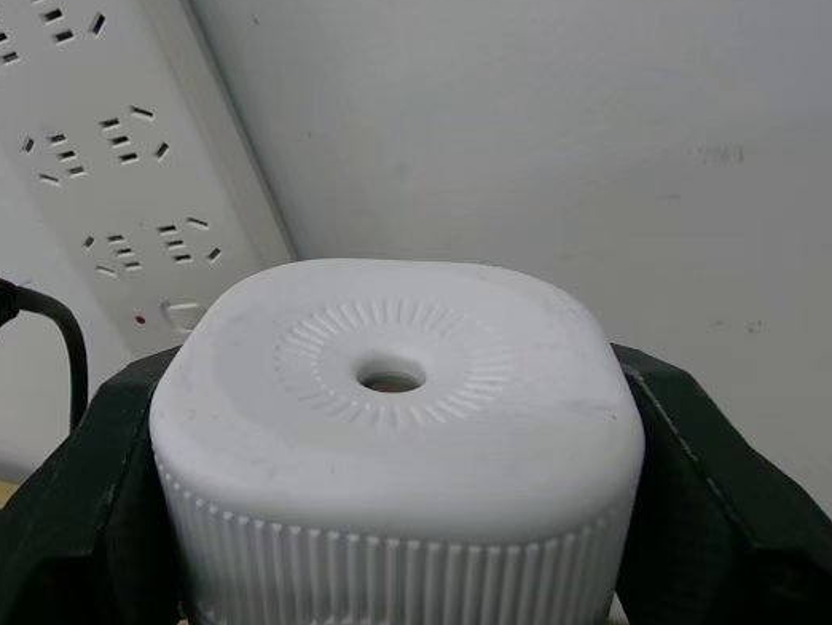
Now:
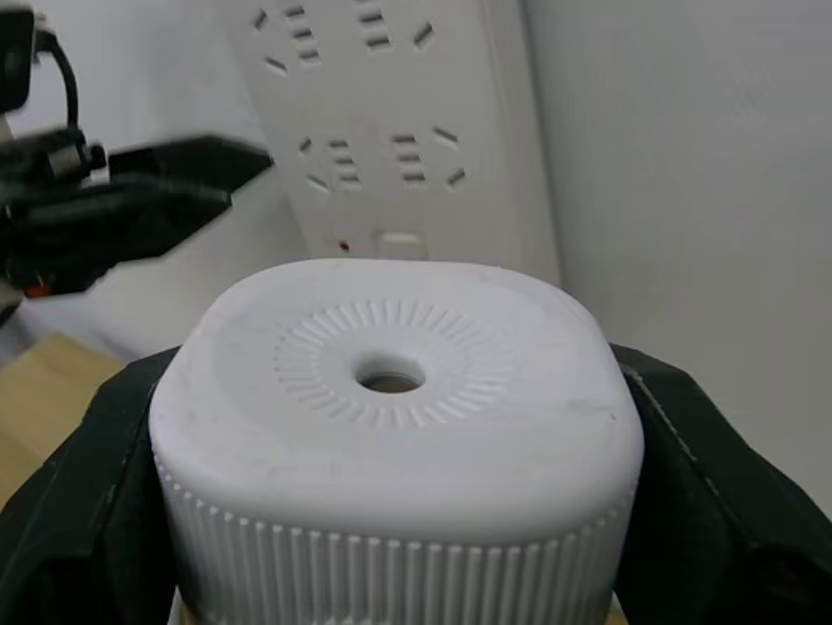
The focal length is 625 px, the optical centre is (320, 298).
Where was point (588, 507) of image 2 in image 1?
on the gripper
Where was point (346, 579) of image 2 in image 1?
on the gripper
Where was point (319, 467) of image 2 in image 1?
on the gripper
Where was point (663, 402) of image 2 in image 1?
on the gripper
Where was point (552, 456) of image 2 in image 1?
on the gripper
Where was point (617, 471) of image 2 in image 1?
on the gripper
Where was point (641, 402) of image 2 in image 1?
on the gripper
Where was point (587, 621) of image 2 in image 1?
on the gripper
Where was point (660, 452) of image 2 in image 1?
on the gripper
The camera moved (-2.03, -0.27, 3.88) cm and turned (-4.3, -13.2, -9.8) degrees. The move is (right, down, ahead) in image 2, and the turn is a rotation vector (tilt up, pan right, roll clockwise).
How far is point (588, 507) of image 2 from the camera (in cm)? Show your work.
Match in image 1: it moves with the camera, so can't triangulate
Estimated depth: about 6.0 cm
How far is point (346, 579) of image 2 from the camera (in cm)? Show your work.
Match in image 1: it moves with the camera, so can't triangulate
Estimated depth: about 6.0 cm
